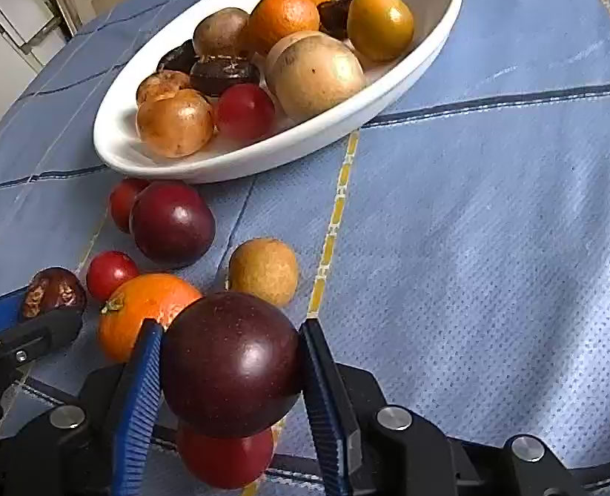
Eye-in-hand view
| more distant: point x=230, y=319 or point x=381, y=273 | Point x=381, y=273. |
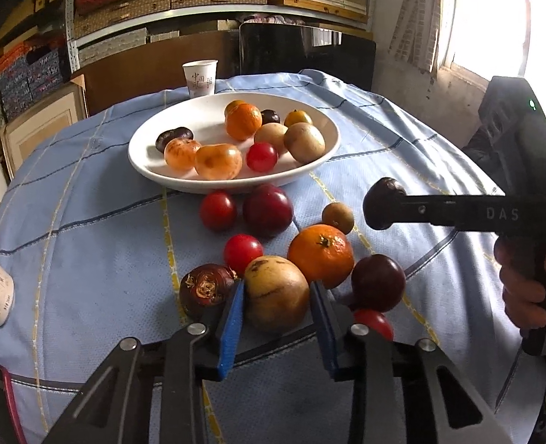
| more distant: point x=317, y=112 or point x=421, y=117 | Point x=421, y=117. |
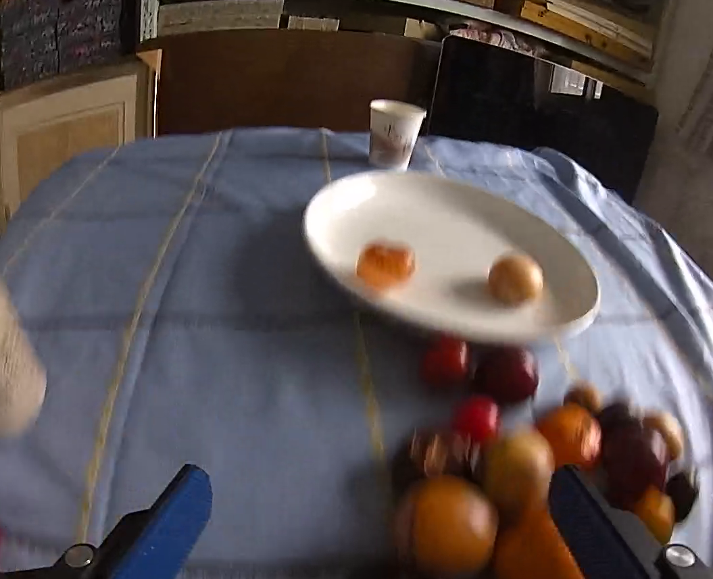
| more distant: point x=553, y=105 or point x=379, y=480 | Point x=553, y=105. |
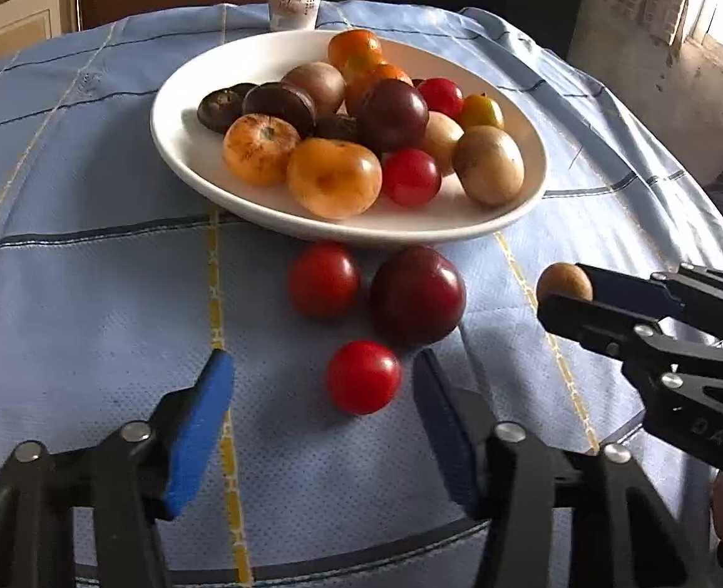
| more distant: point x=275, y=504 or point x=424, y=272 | Point x=424, y=272. |
